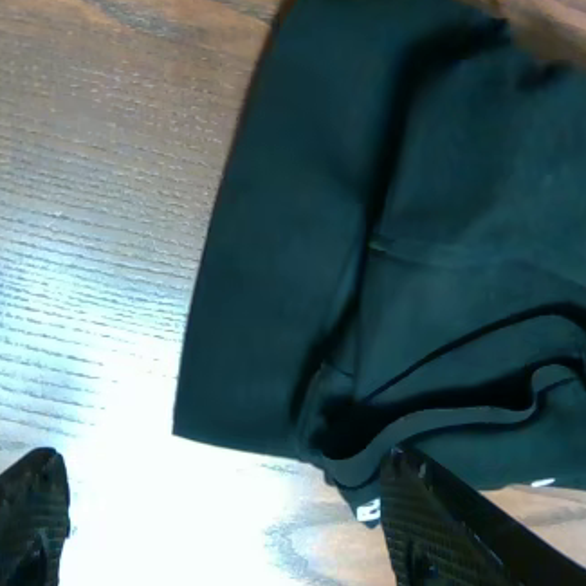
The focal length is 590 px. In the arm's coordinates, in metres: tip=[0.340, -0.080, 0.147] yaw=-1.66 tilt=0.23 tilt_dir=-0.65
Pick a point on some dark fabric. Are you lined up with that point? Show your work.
Dark fabric: pixel (500, 229)
Where the gripper would land: (175, 253)
Offset right in the picture: about 0.137 m
Offset up in the picture: about 0.011 m
Picture right, in the arm's axes = (cos(yaw), sin(yaw)) = (cos(-1.66), sin(-1.66)) = (-0.089, -0.996)
Picture up, in the arm's axes = (-sin(yaw), cos(yaw)) = (0.996, -0.089)
Move = offset right * picture right + offset up * picture up = 0.137 * (-0.089, -0.996) + 0.011 * (0.996, -0.089) = (-0.001, -0.137) m
New position = tip + move = (0.340, -0.080) + (-0.001, -0.137) = (0.339, -0.217) m
Length of the move = sqrt((-0.001)^2 + (-0.137)^2) = 0.137 m
Lined up (within 0.02 m)? 0.137 >= 0.02, so no
